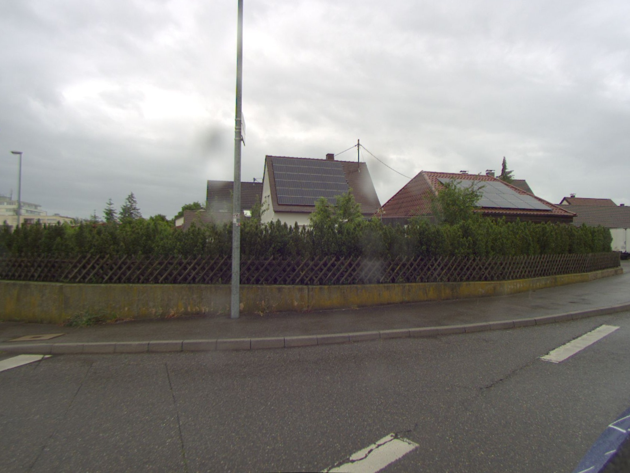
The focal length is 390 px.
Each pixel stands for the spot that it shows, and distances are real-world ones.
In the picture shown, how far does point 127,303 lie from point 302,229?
385 cm

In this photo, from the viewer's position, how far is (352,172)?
115 feet

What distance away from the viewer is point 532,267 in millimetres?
10323

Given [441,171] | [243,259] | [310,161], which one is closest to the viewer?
[243,259]

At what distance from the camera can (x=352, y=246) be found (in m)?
8.54

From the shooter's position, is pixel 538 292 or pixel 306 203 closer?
pixel 538 292

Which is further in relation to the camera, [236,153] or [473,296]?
[473,296]

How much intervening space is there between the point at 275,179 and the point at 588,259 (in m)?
23.4

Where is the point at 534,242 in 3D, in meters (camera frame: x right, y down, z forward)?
(6.06, 0.15, 10.94)

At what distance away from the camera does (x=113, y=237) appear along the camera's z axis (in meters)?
8.15

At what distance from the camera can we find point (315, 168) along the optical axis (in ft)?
111

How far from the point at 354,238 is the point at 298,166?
84.3ft

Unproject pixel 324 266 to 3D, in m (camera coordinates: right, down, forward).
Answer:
(0.20, 0.59, 8.05)

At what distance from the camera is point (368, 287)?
8312 mm

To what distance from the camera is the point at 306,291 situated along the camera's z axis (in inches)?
310

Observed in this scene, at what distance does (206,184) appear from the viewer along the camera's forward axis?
171ft

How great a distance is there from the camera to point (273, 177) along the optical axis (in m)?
32.1

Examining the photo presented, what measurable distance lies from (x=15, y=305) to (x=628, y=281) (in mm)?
16062

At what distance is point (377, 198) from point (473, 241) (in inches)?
954

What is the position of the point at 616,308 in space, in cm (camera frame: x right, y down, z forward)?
(613, 140, 808)

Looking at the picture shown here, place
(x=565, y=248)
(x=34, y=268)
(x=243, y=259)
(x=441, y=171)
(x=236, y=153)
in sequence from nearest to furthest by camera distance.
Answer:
(x=236, y=153) < (x=243, y=259) < (x=34, y=268) < (x=565, y=248) < (x=441, y=171)

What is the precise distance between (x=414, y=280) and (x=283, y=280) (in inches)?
127

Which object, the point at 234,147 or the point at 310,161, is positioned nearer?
the point at 234,147
